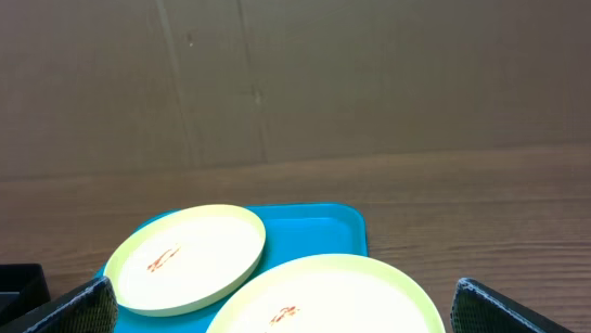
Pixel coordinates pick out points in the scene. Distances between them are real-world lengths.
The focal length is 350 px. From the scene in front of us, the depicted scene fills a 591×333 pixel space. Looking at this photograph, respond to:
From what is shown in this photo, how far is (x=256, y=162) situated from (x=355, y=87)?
8.94 inches

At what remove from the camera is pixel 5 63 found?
0.66m

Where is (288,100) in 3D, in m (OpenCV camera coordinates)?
(-0.012, -0.115, 0.611)

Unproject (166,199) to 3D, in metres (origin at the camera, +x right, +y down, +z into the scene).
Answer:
(-0.218, 0.055, 0.584)

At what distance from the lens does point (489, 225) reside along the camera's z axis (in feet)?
1.34

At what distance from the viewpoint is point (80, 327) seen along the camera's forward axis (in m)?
0.08

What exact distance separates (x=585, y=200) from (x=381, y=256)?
0.26 meters

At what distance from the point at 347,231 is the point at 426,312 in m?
0.16

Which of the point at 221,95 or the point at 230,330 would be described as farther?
the point at 221,95

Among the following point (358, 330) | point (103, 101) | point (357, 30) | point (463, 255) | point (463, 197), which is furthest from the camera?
point (103, 101)

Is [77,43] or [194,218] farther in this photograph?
[77,43]

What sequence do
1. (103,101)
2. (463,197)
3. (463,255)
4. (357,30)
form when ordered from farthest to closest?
(103,101)
(357,30)
(463,197)
(463,255)

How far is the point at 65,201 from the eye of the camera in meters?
0.63

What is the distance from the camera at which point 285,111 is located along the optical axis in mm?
620

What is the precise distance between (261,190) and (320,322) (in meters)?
0.29

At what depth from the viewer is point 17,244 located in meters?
0.51

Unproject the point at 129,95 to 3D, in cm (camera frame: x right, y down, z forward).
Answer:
(-31.4, -13.4, 65.2)

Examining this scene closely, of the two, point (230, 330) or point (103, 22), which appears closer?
point (230, 330)

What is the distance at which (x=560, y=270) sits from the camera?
33.4cm

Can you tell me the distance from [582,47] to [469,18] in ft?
0.53

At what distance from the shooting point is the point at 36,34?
2.066ft

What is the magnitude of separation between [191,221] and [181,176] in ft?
0.70

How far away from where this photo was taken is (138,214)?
549 millimetres
